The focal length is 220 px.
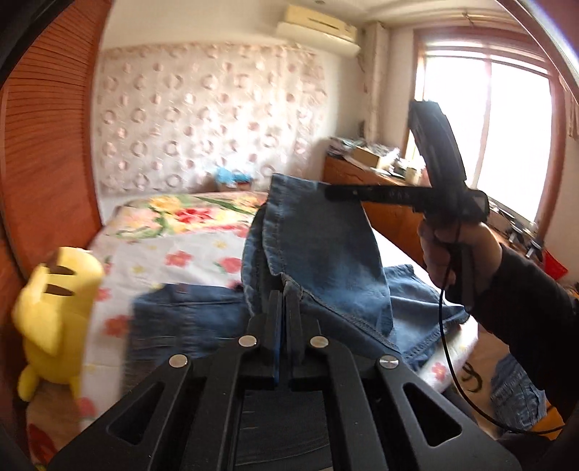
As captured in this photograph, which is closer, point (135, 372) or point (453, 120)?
point (135, 372)

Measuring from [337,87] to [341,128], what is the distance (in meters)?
0.465

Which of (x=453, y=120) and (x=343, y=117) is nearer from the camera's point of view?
(x=453, y=120)

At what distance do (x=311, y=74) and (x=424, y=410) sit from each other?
242.4 cm

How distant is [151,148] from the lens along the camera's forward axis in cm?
161.6

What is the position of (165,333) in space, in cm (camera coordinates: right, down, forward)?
(-14.1, 10.7, 22.7)

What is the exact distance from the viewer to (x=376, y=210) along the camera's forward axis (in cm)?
172.0

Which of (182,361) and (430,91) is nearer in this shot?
(182,361)

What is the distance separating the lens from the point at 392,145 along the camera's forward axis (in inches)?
72.56

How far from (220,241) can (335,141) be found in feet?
6.734

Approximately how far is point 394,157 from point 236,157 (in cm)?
147.6

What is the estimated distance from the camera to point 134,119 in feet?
4.635

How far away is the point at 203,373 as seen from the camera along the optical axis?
0.211 ft

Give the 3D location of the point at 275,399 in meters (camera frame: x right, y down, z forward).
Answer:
(-0.008, 0.160, 0.193)

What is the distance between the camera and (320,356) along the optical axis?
0.072 m

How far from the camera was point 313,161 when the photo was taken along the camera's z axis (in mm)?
2241

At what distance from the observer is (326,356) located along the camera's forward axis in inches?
2.72

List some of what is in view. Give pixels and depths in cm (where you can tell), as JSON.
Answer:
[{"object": "floral sheet", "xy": [188, 254], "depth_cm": 40.9}, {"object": "cluttered wooden dresser", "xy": [380, 181]}, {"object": "yellow plush toy", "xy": [58, 290]}]
